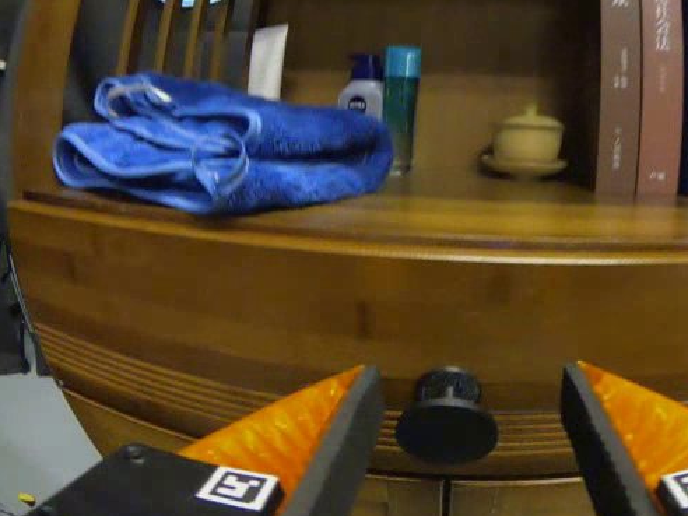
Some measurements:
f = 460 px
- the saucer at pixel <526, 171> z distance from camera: 39.2 cm.
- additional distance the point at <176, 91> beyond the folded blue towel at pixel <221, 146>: 6.9 cm.
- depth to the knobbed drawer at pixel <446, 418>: 14.3 cm.
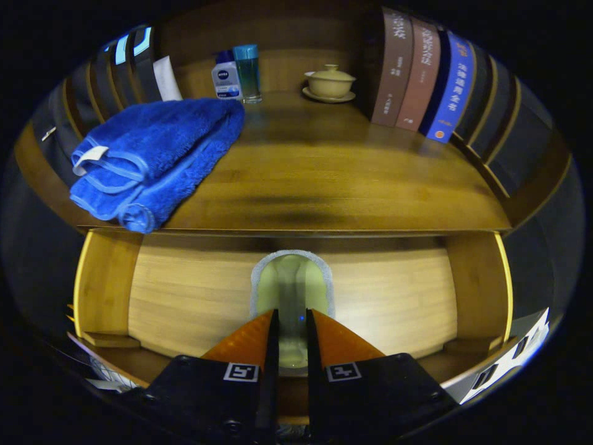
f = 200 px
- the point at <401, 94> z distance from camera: 18.1 cm.
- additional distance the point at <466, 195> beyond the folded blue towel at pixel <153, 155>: 4.3 cm.
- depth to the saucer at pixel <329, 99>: 25.7 cm.
